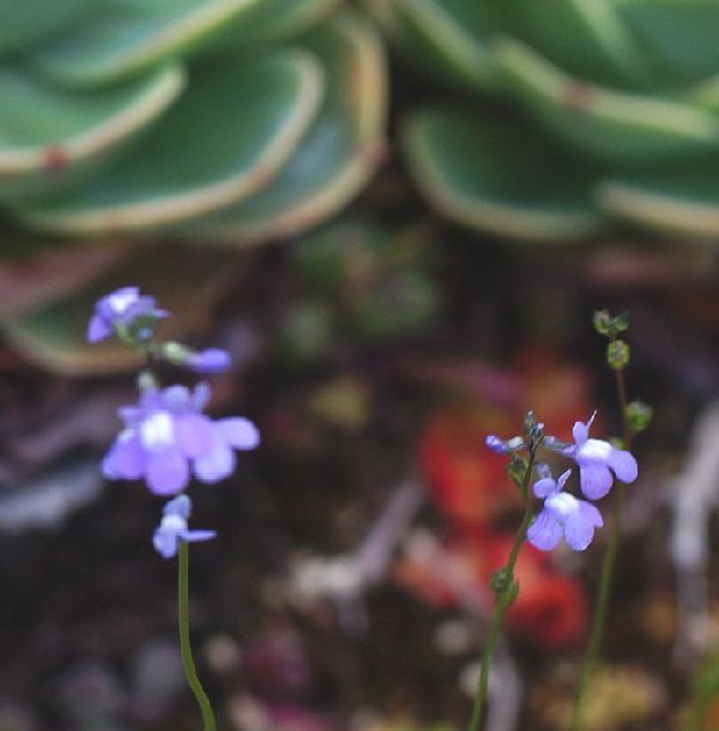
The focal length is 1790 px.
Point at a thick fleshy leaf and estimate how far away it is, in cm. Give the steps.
Location: (199, 149)
Endpoints: (43, 228), (321, 74)
Span in pixels = sqrt((321 - 43)^2 + (228 - 74)^2) = 318 px
Real span ≈ 9.1 cm
Depth = focal length * real span / span in pixels = 1790 * 9.1 / 318 = 51.2 cm
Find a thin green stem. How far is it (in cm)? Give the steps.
Location: (604, 575)
Endpoints: (579, 730), (622, 374)
Span in pixels = sqrt((622 - 579)^2 + (730 - 374)^2) = 359 px
Real span ≈ 7.5 cm
Depth = focal length * real span / span in pixels = 1790 * 7.5 / 359 = 37.4 cm
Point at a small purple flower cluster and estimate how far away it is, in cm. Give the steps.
Location: (169, 421)
Endpoints: (133, 287), (200, 538)
Span in pixels = sqrt((200 - 133)^2 + (538 - 287)^2) = 260 px
Real span ≈ 4.6 cm
Depth = focal length * real span / span in pixels = 1790 * 4.6 / 260 = 31.7 cm
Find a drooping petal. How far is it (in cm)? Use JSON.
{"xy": [125, 458], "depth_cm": 31.1}
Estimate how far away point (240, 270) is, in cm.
54.1
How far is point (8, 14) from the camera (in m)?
0.491
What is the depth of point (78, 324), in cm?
51.3
